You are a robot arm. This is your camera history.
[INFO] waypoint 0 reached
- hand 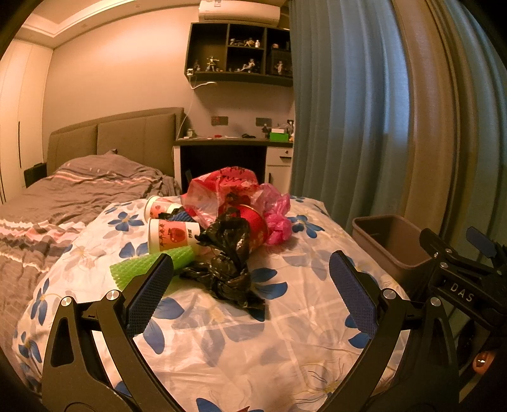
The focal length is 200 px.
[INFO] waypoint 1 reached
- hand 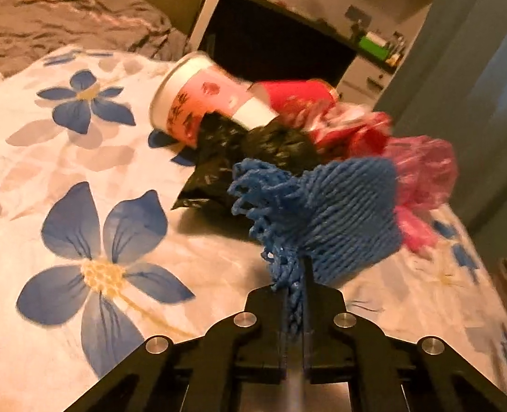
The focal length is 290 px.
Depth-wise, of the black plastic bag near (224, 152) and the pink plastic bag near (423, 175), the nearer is the black plastic bag.
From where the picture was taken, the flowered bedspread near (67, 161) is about 156 mm away.
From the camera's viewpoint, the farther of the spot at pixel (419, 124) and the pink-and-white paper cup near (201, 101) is the spot at pixel (419, 124).
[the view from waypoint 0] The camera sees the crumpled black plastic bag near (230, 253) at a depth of 250 mm.
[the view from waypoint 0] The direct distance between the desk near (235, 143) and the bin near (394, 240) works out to 1234 mm.
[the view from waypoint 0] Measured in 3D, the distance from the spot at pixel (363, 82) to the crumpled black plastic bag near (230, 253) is 922 mm.
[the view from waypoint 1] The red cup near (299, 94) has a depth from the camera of 257 mm.
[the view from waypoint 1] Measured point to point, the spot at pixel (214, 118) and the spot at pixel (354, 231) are 113 mm apart.
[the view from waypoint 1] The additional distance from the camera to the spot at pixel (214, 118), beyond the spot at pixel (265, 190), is 63 mm.
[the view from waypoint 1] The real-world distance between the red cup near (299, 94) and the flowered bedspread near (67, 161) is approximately 212 mm.
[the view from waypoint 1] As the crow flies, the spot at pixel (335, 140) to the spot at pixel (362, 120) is 26 mm.
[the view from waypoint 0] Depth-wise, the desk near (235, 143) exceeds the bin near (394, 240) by 918 mm.
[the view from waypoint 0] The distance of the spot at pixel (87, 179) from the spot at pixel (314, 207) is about 1668 mm.
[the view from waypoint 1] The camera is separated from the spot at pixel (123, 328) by 106 mm.
